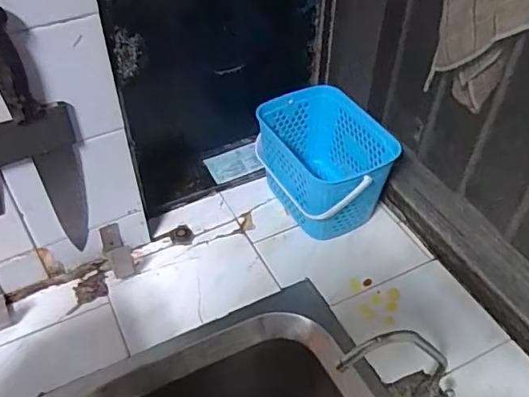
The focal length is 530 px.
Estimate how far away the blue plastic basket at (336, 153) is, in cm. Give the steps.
Edge pixels: (327, 85), (327, 240)
Real size ≈ 23.8 cm
Size in pixels = 240 - 85 = 155 px
Distance = focal length · real size / size in pixels = 530 · 23.8 / 155 = 81.4 cm
